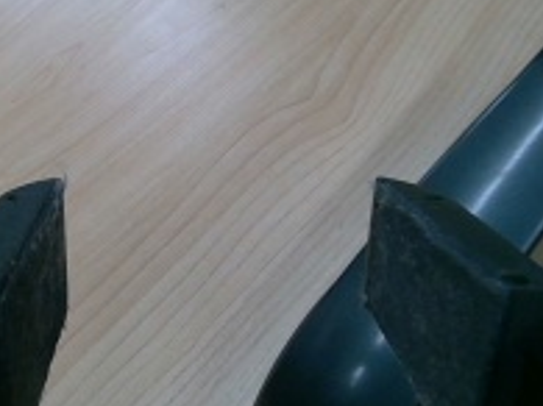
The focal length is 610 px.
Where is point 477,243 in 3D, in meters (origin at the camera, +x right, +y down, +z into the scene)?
(0.026, 0.005, 0.085)

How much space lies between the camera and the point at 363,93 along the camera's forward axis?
0.32 meters

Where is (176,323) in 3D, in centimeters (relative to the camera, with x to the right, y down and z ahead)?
(-4.1, 5.2, 26.1)

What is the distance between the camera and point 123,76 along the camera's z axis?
35.8 cm

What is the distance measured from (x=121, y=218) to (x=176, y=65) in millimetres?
110

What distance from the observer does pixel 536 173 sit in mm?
178

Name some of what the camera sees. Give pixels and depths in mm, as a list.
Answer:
- stapler (524,162): 179 mm

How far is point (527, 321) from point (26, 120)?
1.088ft

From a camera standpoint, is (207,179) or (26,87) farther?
(26,87)

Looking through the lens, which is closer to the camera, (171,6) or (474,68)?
(474,68)

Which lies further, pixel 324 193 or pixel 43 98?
pixel 43 98

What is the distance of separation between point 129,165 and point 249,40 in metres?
0.11

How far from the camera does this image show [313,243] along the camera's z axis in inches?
10.88

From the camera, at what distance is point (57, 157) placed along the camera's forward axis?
1.075 ft

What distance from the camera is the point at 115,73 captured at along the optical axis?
0.36 metres

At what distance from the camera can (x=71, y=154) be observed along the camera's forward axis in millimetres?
328

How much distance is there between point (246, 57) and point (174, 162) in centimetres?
8.2

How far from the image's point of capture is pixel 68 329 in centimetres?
26.5
